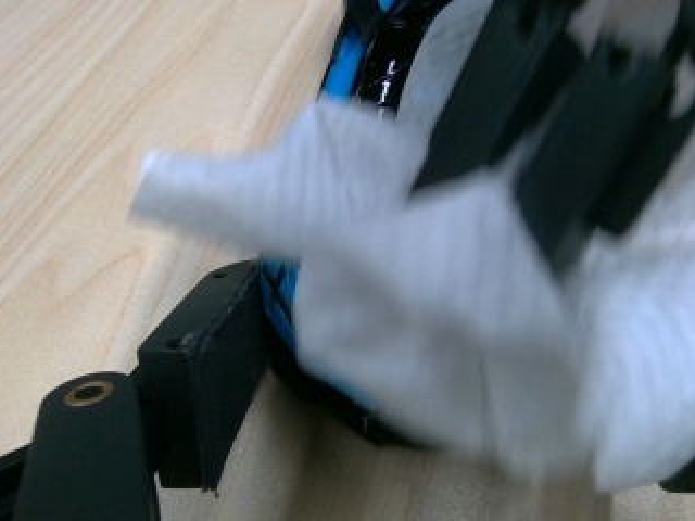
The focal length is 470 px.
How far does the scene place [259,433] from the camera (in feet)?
0.331

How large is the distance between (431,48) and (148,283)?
8.9 centimetres

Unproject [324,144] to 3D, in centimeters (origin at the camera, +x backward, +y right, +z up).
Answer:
(-7.9, -0.4, 2.0)

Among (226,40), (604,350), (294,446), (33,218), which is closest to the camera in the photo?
(604,350)

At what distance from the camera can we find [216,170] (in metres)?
0.075

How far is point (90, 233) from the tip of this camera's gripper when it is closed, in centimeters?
9.0

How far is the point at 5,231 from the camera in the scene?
0.442 ft

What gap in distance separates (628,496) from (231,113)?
0.144 metres

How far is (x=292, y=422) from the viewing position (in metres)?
0.101

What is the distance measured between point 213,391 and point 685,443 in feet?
0.198

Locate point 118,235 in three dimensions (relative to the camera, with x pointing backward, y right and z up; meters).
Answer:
(-0.130, -0.062, 0.007)

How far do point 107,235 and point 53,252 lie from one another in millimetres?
15

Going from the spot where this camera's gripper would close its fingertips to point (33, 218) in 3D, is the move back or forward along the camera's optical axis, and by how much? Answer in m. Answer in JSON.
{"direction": "forward", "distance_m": 0.025}

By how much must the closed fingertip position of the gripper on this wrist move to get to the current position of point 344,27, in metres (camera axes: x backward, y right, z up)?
(-0.001, -0.018, 0.062)

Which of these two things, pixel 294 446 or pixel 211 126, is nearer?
pixel 294 446

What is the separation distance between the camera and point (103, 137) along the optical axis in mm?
150

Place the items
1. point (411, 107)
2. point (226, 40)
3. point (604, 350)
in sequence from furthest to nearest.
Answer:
1. point (226, 40)
2. point (411, 107)
3. point (604, 350)

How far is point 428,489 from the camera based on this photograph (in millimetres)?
92

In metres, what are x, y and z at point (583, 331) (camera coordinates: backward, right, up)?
(-0.052, 0.027, -0.008)

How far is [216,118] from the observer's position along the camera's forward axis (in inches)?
5.91

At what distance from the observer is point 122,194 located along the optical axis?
5.42 inches

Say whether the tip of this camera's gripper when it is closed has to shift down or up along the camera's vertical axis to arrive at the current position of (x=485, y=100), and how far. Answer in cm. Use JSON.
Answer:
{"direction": "up", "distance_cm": 2.6}

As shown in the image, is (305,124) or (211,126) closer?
(305,124)

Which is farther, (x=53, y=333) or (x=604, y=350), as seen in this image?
(x=53, y=333)

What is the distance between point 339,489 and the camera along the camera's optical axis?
9.4 centimetres

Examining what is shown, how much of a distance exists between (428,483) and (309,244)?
2.17 inches
